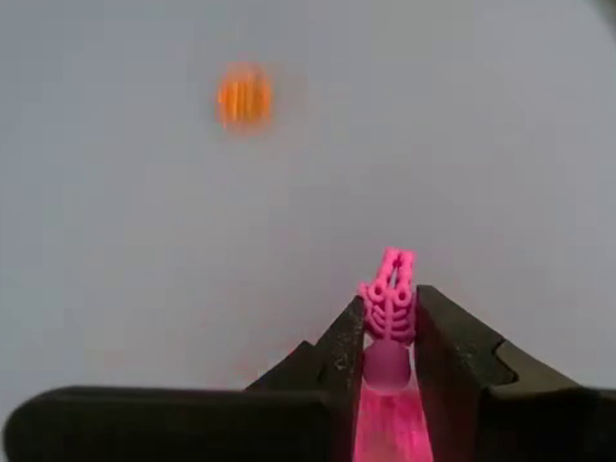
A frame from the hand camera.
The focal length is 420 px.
Give me the width of the orange bead, please. Give it in metres.
0.024 metres.
